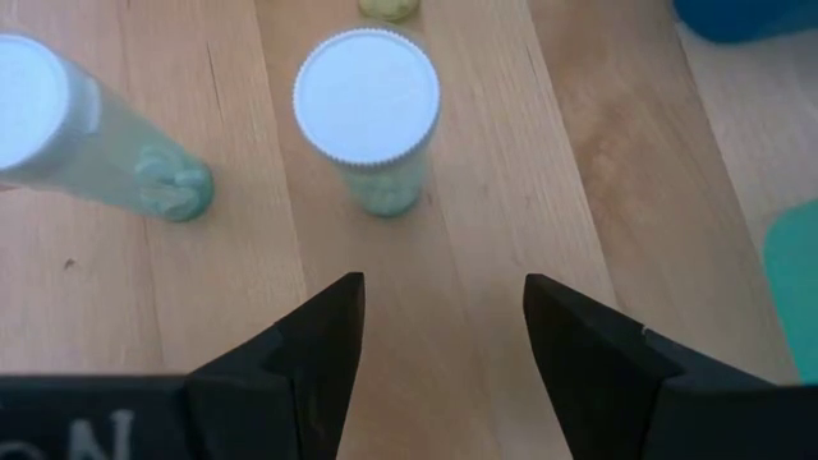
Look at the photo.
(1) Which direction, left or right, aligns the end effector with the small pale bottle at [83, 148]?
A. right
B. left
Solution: B.
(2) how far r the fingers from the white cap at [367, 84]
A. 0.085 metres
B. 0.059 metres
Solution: B.
